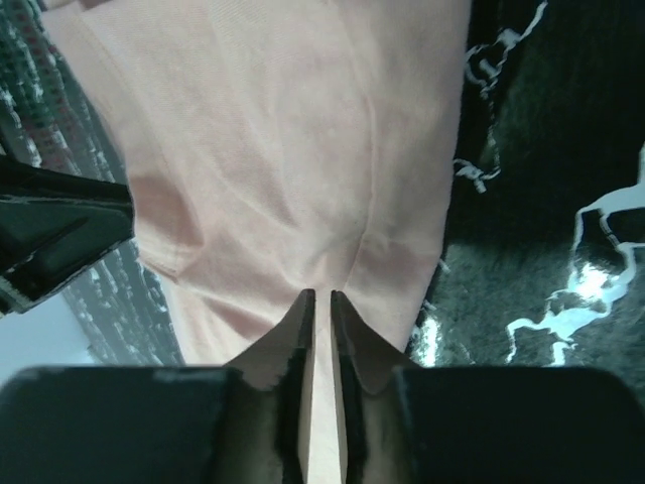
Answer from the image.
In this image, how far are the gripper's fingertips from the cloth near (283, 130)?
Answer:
62 millimeters
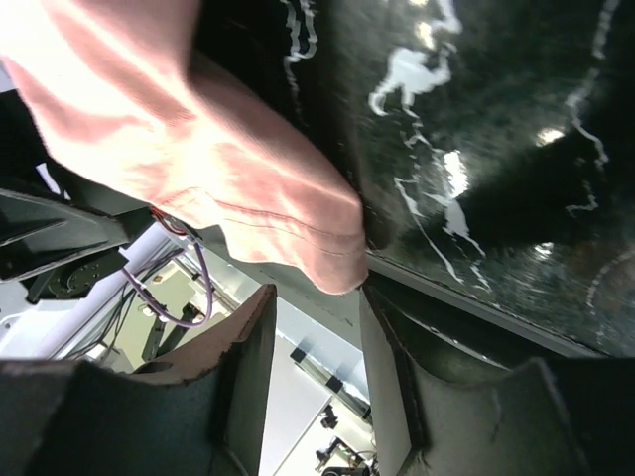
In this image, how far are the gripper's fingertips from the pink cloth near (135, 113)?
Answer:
86 millimeters
